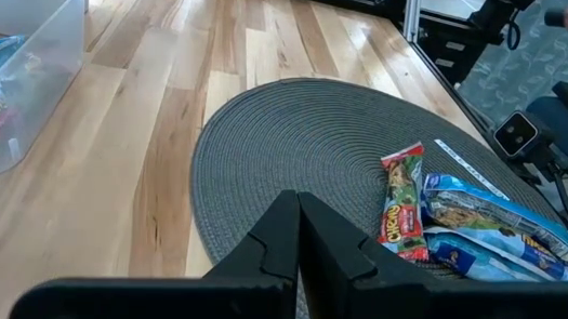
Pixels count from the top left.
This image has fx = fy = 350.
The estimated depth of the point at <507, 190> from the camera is 389 millimetres.
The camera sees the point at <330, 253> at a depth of 69 millimetres.
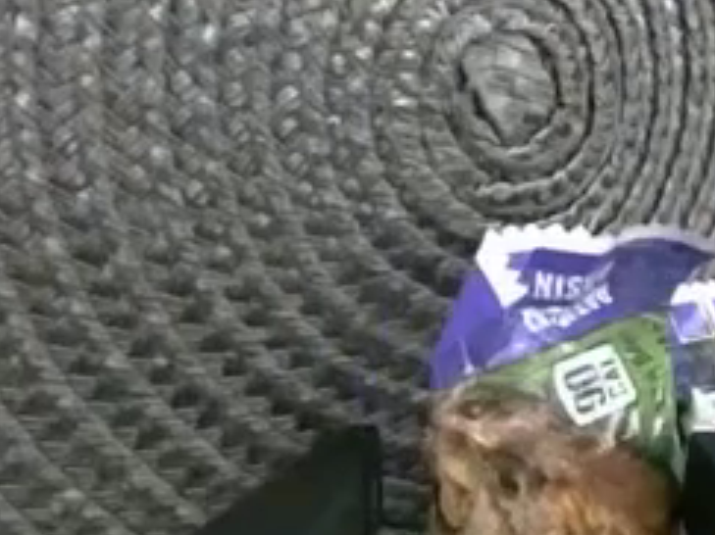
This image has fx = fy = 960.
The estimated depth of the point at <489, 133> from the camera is 101 millimetres.
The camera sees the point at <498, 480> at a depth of 95 millimetres.
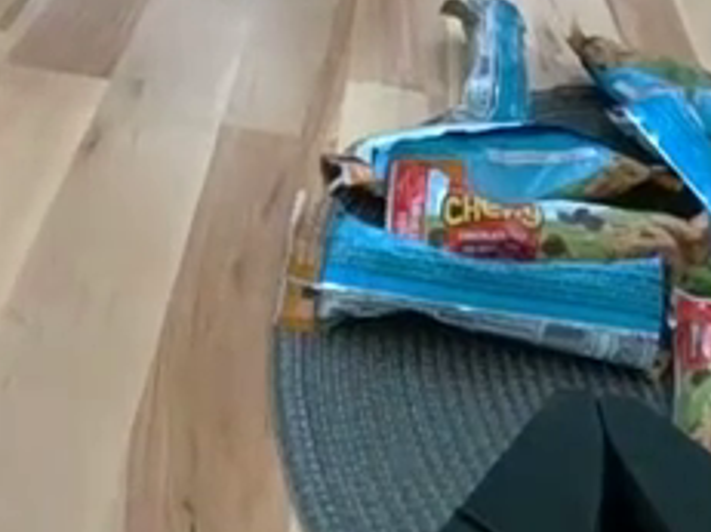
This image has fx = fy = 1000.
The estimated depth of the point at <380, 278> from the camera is 295 millimetres.
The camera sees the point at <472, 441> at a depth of 280 millimetres.
